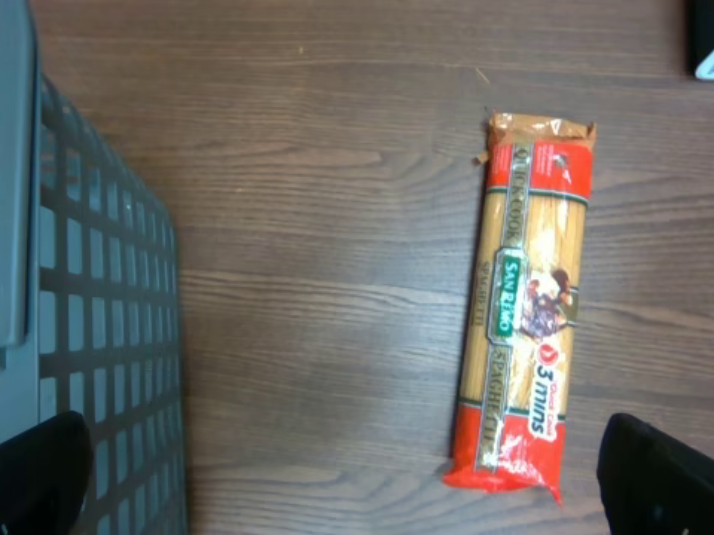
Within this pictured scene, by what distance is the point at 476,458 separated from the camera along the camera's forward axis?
1.254ft

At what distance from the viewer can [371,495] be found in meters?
0.411

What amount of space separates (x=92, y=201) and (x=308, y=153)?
0.227m

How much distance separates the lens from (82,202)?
243 mm

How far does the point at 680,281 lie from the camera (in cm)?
42.8

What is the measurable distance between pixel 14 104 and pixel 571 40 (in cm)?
46.2

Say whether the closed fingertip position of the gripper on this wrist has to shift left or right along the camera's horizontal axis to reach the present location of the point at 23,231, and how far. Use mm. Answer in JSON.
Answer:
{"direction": "left", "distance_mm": 112}

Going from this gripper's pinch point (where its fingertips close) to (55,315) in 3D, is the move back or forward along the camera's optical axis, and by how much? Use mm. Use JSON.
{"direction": "forward", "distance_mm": 111}

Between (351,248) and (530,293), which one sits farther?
(351,248)

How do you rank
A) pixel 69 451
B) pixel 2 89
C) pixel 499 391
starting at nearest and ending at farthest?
pixel 69 451 < pixel 2 89 < pixel 499 391

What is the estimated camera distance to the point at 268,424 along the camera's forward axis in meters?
0.419

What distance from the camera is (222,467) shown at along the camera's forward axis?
0.416 meters

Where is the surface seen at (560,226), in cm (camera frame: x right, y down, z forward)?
(16.7, -3.4, 40.3)

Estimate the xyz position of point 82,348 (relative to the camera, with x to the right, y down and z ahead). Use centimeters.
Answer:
(-13.5, 4.0, 23.0)

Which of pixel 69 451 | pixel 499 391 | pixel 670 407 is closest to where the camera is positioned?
pixel 69 451

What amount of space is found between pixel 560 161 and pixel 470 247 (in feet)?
0.335

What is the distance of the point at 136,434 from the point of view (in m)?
0.294

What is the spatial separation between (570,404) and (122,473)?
13.72 inches

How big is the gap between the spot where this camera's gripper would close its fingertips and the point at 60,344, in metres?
0.169

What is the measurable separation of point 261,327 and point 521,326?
221mm

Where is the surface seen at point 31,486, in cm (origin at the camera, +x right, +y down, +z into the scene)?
(-5.2, 3.5, 7.5)

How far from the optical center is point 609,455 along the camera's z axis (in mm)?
91

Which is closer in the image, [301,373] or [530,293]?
[530,293]

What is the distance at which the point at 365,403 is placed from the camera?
1.377 ft

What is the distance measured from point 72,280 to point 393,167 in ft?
0.967

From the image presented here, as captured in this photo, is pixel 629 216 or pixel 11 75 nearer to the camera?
pixel 11 75

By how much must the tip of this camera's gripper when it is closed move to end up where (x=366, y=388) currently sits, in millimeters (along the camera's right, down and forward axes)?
(12, 71, 326)
